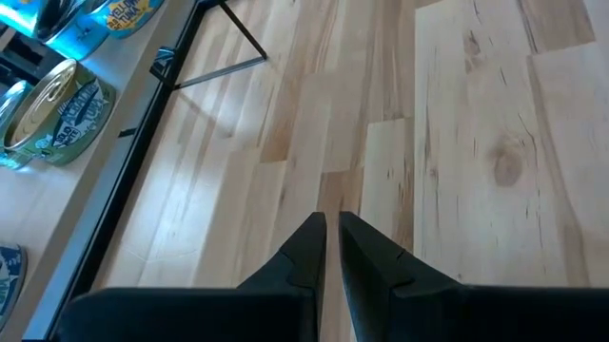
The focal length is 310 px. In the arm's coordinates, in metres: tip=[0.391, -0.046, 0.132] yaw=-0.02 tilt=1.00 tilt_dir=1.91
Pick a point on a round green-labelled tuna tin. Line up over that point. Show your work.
Round green-labelled tuna tin: at (64, 110)
Spot straight below the gripper: (419, 295)
Gap right in the picture ≈ -0.191 m
Gap up in the picture ≈ 0.113 m
Picture right, in the arm's axes = (cos(yaw), sin(yaw)) = (cos(-0.02), sin(-0.02)) = (1.000, -0.020)
Picture up, in the arm's axes = (-sin(yaw), cos(yaw)) = (0.020, 1.000)
Move = gap right × picture right + gap up × picture up = -0.191 × (1.000, -0.020) + 0.113 × (0.020, 1.000) = (-0.189, 0.117) m
Target = tip + move = (0.391, -0.046) + (-0.189, 0.117) = (0.202, 0.071) m
Length of the move = √((-0.189)² + 0.117²) = 0.222 m
Lined up to begin with (within 0.02 m)? 0.222 ≥ 0.02, so no
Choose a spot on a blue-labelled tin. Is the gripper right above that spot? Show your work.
Blue-labelled tin: at (79, 36)
Spot straight below the gripper: (419, 295)
Gap right in the picture ≈ -0.274 m
Gap up in the picture ≈ 0.263 m
Picture right, in the arm's axes = (cos(yaw), sin(yaw)) = (cos(-0.02), sin(-0.02)) = (1.000, -0.020)
Picture up, in the arm's axes = (-sin(yaw), cos(yaw)) = (0.020, 1.000)
Move = gap right × picture right + gap up × picture up = -0.274 × (1.000, -0.020) + 0.263 × (0.020, 1.000) = (-0.269, 0.268) m
Target = tip + move = (0.391, -0.046) + (-0.269, 0.268) = (0.122, 0.222) m
Length of the move = √((-0.269)² + 0.268²) = 0.380 m
Lined up (within 0.02 m)? 0.380 ≥ 0.02, so no
